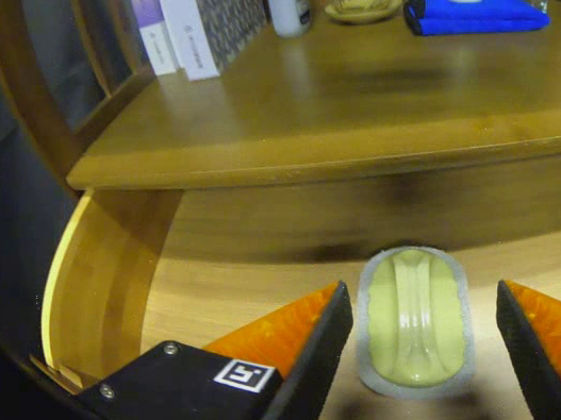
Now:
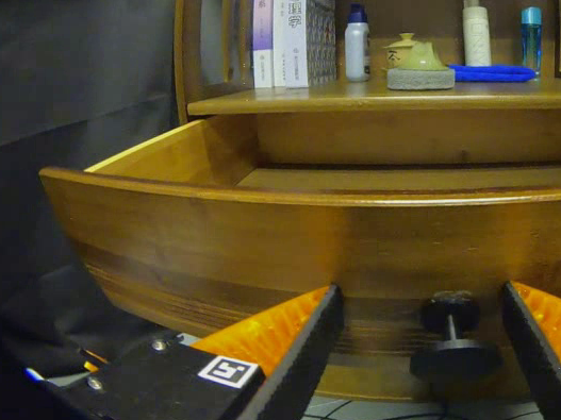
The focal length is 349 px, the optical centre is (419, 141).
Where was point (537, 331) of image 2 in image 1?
on the gripper
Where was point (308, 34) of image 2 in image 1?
out of view
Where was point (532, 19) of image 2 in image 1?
out of view
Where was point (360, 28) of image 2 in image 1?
out of view
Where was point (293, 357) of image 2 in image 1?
on the gripper
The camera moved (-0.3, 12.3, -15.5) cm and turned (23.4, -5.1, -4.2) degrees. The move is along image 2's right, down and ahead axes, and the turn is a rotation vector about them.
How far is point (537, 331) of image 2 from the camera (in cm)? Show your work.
Match in image 1: it moves with the camera, so can't triangulate
Depth by eye ≈ 9.6 cm
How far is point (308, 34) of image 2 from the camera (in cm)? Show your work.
Match in image 1: out of view, so can't triangulate
Depth by eye ≈ 43.6 cm
